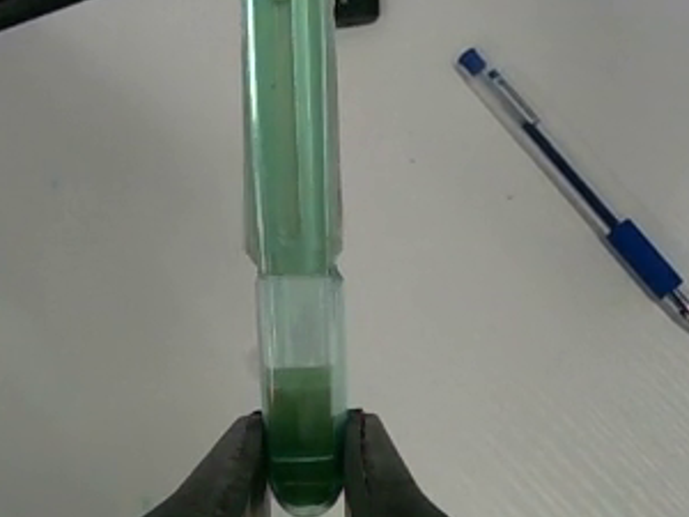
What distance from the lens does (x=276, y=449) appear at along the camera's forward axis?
0.134 m

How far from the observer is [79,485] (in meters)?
0.360

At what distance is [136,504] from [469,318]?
0.150 meters

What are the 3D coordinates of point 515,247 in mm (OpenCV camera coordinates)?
(62, -4, 329)

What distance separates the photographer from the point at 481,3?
1.121 ft

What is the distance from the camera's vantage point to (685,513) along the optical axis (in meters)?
0.304

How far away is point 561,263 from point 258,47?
0.220m

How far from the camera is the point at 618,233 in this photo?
0.314 metres

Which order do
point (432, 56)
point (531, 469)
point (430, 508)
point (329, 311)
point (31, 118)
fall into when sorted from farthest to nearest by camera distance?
point (31, 118), point (432, 56), point (531, 469), point (329, 311), point (430, 508)

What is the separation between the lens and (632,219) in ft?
1.048

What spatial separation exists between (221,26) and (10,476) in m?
0.202

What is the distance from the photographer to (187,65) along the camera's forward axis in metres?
0.369

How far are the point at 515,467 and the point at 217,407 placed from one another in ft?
0.379

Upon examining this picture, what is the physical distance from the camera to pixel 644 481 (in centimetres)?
30.9

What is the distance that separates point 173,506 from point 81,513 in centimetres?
28.1

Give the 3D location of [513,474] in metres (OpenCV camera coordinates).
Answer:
(0.060, 0.077, 0.320)

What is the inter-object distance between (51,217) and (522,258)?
0.192 m

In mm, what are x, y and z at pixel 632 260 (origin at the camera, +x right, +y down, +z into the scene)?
(99, 1, 313)

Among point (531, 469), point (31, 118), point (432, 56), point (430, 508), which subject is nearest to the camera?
point (430, 508)

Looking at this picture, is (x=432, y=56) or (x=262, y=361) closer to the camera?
(x=262, y=361)

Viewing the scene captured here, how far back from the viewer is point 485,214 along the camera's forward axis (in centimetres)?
33.3
